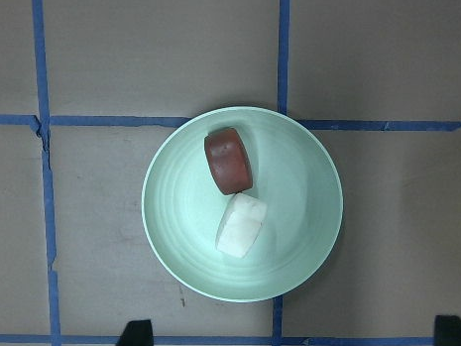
(1) Can you tell how far the small white rounded bun located at (x=240, y=225) is from the camera?
Solution: about 43.3 cm
(2) Can you tell how far the reddish-brown oval bun located at (x=229, y=160) is from the camera?
Solution: about 43.2 cm
(3) Check whether the width of the small white rounded bun located at (x=240, y=225) is under 2 cm. Reply YES or NO.
Solution: NO
(4) real length of the small white rounded bun located at (x=240, y=225)?
Solution: about 6.0 cm
